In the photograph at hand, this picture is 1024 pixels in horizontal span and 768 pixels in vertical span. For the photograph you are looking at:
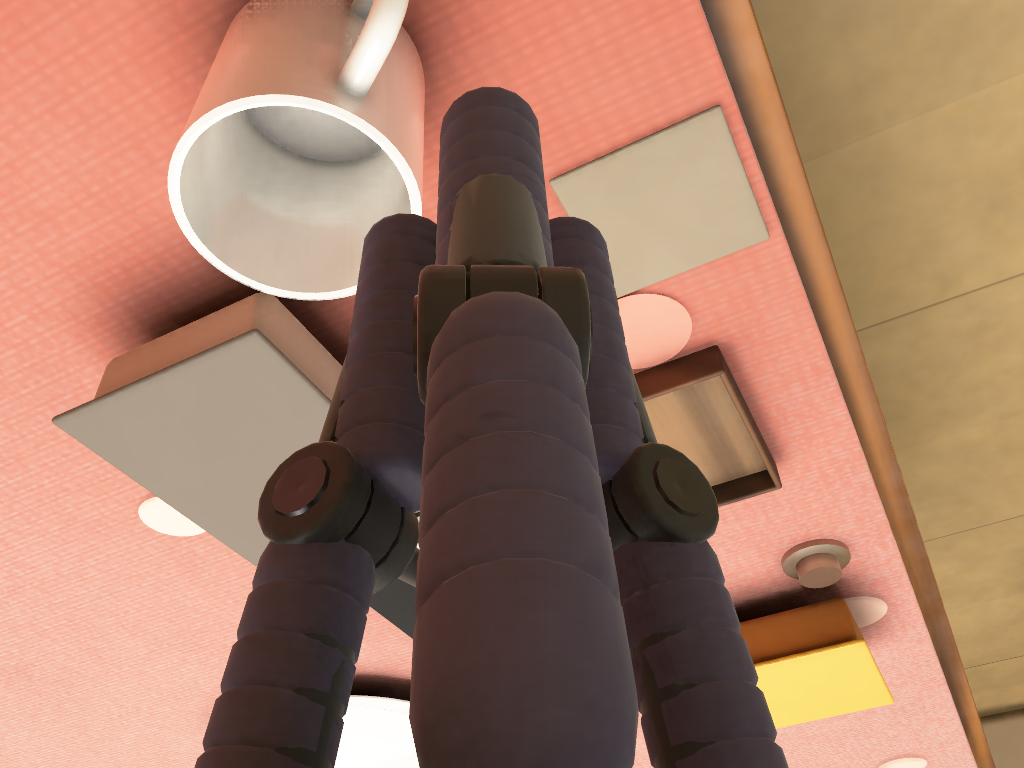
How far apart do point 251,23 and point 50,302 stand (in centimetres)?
22.5

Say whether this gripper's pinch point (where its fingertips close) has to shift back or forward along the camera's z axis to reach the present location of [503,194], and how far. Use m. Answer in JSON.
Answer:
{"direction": "back", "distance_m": 0.028}

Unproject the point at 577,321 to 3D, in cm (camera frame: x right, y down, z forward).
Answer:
(0.6, -0.6, 8.2)

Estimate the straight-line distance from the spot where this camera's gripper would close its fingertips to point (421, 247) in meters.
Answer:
0.01

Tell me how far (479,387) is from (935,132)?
1.44 meters

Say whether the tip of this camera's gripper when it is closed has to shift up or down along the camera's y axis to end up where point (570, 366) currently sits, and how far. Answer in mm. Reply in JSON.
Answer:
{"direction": "down", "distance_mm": 17}

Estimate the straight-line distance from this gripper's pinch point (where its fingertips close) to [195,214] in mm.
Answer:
239

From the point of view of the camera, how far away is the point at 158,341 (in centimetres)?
45.9

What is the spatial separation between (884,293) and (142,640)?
4.250 feet

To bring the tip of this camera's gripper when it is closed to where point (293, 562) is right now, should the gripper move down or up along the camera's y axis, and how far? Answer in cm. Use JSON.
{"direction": "down", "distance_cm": 3.8}

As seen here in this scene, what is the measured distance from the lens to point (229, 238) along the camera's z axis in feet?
1.15

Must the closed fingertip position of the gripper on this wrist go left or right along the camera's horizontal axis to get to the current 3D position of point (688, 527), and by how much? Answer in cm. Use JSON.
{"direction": "right", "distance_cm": 2.4}

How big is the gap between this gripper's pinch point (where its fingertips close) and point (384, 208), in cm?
25.7

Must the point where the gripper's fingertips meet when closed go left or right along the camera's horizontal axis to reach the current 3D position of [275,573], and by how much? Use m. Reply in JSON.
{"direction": "left", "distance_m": 0.023}

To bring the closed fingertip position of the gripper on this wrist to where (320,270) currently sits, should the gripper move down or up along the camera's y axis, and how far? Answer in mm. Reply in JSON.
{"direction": "up", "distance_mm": 28}

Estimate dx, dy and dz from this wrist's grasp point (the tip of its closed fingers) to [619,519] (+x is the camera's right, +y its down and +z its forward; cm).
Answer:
(1.6, 3.5, -2.3)

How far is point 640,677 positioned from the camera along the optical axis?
0.10 m

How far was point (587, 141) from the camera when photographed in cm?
41.7

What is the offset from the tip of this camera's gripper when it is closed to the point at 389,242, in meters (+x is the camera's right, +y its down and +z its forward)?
(-0.015, -0.002, 0.002)

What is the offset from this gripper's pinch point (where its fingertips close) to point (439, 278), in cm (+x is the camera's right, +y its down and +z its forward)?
(-0.3, 0.9, -4.7)
